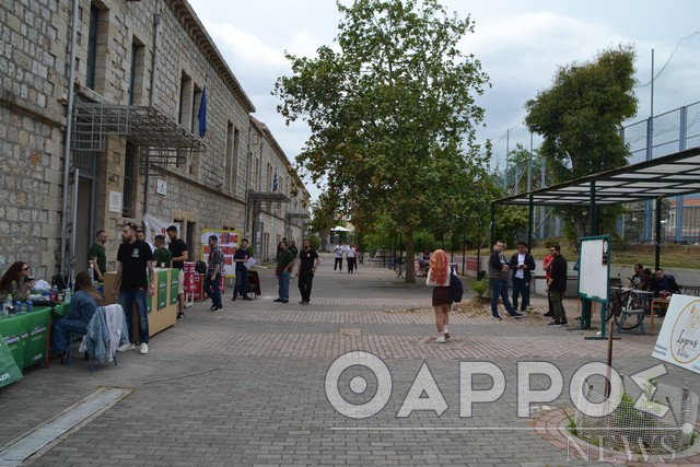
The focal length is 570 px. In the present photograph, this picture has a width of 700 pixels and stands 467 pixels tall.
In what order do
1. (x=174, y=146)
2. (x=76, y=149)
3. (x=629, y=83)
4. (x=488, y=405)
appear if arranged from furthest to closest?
(x=629, y=83), (x=174, y=146), (x=76, y=149), (x=488, y=405)

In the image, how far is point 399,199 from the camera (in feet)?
72.4

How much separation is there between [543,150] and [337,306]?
1376 cm

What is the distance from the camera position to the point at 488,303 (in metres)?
15.5

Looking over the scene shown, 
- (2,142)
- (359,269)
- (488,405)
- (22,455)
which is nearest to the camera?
(22,455)

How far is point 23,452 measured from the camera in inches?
171

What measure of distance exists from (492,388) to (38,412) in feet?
15.7

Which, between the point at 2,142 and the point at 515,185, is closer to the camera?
the point at 2,142

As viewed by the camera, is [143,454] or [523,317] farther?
[523,317]

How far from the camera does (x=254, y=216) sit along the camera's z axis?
36.5 m

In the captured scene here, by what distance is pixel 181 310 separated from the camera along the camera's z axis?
39.1ft

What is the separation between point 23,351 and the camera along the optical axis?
6.55 m

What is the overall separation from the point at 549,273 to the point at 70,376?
9.89 meters

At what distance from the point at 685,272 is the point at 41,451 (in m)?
15.6

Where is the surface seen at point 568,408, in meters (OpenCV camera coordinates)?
(2.27, 1.82, 5.94)

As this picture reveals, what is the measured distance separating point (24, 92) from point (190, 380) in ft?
20.4

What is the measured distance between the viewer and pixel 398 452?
4617 millimetres

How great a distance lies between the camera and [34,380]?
6574 millimetres

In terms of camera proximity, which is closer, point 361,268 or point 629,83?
point 629,83

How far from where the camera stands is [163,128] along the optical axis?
13242mm

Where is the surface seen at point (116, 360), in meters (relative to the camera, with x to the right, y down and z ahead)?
(-3.08, 1.68, 7.55)

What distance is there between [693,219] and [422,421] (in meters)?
14.1

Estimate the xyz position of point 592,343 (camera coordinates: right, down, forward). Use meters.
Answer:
(4.16, 1.90, 9.83)
